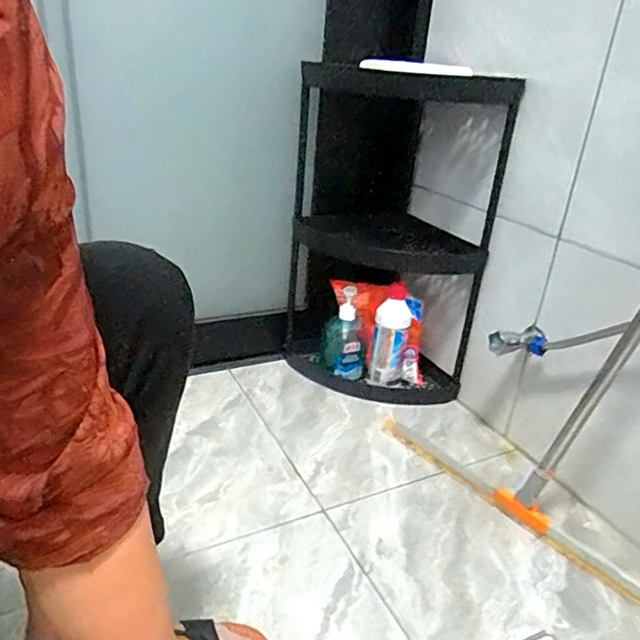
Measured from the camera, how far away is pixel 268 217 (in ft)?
3.385

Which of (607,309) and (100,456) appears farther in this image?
(607,309)

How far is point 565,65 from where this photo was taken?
75.3 cm

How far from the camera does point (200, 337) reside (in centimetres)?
111.9

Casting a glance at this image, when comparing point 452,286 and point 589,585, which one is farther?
point 452,286

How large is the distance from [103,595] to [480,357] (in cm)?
78.0

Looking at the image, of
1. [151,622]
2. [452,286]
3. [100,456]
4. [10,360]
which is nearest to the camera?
[10,360]

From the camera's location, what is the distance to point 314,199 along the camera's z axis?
1002 millimetres

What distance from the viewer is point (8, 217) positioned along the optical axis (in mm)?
212

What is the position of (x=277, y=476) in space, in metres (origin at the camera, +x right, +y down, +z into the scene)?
(-0.063, 0.231, 0.811)

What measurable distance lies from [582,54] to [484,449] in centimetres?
60.6

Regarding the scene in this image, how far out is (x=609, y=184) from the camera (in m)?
0.721

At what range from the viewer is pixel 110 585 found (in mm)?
310

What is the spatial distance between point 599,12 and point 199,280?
0.793 metres

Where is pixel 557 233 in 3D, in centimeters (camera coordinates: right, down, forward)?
(34.3, -12.5, 79.5)

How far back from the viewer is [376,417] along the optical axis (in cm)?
96.7

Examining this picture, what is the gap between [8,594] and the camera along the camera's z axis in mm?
604

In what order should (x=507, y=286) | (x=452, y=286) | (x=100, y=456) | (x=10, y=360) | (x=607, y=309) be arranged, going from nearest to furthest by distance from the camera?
(x=10, y=360), (x=100, y=456), (x=607, y=309), (x=507, y=286), (x=452, y=286)

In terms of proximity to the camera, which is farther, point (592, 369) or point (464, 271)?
point (464, 271)

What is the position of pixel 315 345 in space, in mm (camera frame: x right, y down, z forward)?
(-9, 50, 1075)

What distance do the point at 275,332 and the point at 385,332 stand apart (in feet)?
0.801

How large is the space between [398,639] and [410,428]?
0.386 metres

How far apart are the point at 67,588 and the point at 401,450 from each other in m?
0.652
